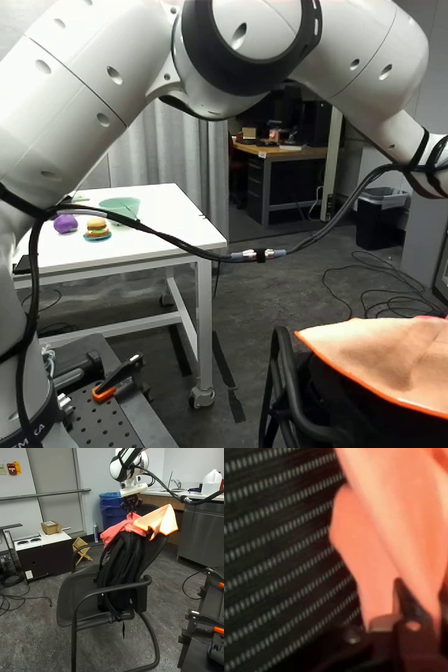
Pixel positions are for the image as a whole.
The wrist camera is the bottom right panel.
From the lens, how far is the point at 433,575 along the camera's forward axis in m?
0.14

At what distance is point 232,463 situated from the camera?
161mm

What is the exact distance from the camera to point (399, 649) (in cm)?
11.4

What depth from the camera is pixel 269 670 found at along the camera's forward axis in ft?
0.35

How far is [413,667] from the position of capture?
0.10 metres

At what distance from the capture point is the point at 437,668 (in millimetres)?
101

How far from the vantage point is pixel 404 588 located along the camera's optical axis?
0.499 feet

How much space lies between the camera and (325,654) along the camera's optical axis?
112 mm

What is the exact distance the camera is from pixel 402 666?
0.10 m

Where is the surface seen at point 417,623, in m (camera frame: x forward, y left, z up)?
(0.130, -0.024, -0.019)

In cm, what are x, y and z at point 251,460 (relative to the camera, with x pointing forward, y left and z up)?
(16.8, 3.2, 3.8)
